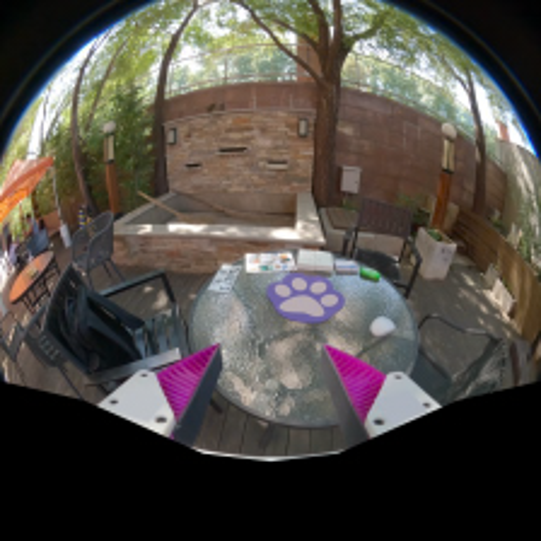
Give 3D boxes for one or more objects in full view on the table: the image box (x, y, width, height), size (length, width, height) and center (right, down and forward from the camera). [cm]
1. white computer mouse: [370, 316, 26, 20], [8.3, 4.6, 3.5], [34.7, 18.1, 57.7] cm

